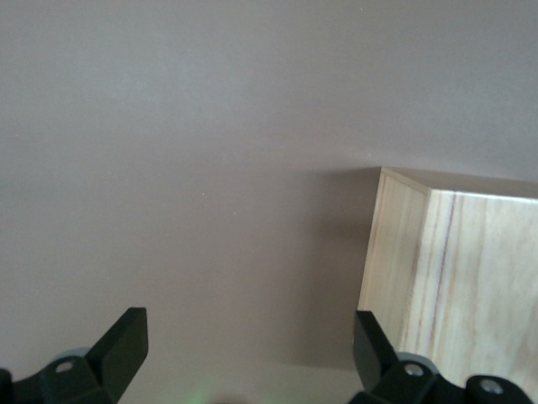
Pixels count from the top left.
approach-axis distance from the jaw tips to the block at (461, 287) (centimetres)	26
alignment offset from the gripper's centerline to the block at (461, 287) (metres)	right 0.24 and down 0.07
